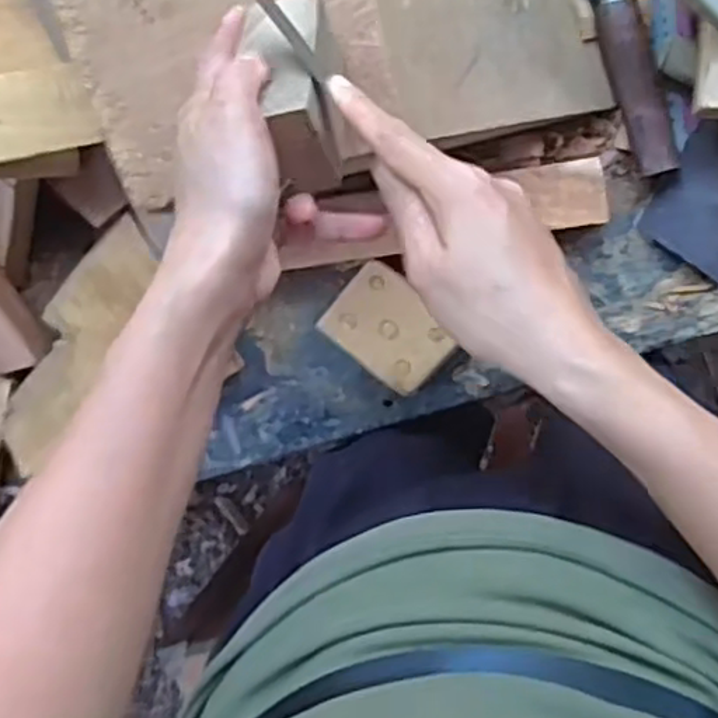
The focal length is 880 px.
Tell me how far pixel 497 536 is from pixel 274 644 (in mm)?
106

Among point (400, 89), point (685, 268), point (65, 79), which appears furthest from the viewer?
point (685, 268)

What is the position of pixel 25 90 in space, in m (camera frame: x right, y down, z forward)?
(-0.201, -0.168, 0.574)

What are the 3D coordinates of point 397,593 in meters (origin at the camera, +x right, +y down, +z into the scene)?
(0.019, 0.098, 0.385)

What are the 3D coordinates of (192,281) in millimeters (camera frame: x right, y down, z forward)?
(-63, -32, 362)

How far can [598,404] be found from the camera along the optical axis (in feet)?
1.112

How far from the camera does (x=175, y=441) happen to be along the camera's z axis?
1.171 feet

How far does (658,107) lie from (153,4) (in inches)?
12.90

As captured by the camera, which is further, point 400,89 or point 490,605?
point 400,89

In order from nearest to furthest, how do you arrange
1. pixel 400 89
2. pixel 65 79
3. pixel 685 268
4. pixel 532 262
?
pixel 532 262 → pixel 400 89 → pixel 65 79 → pixel 685 268

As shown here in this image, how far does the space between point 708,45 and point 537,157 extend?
0.144 metres

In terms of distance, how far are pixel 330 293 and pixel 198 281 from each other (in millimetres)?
328

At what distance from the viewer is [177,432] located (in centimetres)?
35.8

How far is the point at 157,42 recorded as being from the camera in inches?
19.93

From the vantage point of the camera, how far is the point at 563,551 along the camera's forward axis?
0.358 m

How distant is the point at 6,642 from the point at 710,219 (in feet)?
1.672

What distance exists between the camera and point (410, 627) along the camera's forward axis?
37.7cm

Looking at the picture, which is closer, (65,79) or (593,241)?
(65,79)

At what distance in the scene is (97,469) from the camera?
13.28 inches

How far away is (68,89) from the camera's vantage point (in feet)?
1.844

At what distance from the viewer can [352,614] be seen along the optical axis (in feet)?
1.276

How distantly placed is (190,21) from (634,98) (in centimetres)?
29.8

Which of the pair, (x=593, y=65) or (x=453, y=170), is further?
(x=593, y=65)
